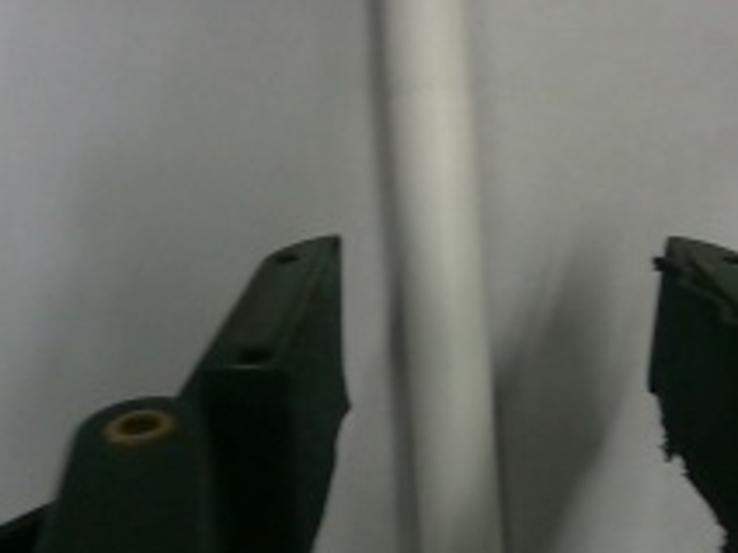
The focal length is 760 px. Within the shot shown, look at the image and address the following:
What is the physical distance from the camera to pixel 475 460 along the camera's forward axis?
4.51 inches

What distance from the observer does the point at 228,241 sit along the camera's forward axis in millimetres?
129

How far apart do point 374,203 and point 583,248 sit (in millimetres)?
35

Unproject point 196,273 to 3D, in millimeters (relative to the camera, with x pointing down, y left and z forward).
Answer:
(-1, 29, 130)

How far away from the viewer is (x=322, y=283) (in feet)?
0.302

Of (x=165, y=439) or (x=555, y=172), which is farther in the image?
(x=555, y=172)

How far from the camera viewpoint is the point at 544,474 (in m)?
0.122

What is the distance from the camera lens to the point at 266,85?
129mm

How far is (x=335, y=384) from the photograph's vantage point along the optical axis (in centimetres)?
9.6

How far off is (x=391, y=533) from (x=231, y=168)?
6.7 cm

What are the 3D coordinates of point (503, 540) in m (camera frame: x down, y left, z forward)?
(0.044, -0.022, 0.123)

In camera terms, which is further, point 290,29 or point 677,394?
point 290,29

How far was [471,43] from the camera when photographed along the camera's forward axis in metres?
0.124

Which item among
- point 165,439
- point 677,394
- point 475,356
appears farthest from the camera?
point 475,356

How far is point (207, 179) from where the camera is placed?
13.0 cm

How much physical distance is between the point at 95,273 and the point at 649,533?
0.336 ft
